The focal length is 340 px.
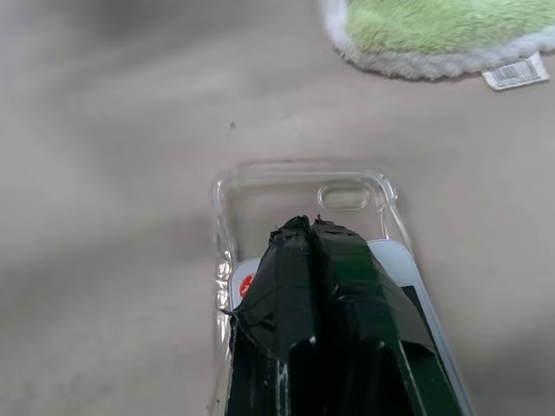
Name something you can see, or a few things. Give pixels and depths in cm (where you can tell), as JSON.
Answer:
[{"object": "white smartphone", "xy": [400, 261], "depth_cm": 9.7}, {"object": "clear plastic phone case", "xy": [298, 186]}]

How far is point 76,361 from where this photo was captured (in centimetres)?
9.3

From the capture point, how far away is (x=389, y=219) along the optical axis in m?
0.11

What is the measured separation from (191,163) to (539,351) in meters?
0.12

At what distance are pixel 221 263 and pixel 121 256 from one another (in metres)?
0.03

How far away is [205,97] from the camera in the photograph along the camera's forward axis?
0.13m

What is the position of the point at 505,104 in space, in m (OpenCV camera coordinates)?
(0.081, -0.036, 0.119)

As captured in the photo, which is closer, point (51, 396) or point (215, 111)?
point (51, 396)

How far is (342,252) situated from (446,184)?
2.24 inches

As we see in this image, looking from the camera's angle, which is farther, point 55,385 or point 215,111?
point 215,111

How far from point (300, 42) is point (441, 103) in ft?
0.20

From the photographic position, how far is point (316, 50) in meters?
0.14

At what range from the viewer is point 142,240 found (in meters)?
0.11

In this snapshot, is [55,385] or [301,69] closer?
[55,385]

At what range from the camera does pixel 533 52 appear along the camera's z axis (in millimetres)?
124

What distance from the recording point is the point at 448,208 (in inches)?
4.17

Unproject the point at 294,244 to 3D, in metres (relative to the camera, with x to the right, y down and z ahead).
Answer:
(0.005, 0.009, 0.081)

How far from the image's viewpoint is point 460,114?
0.12 meters
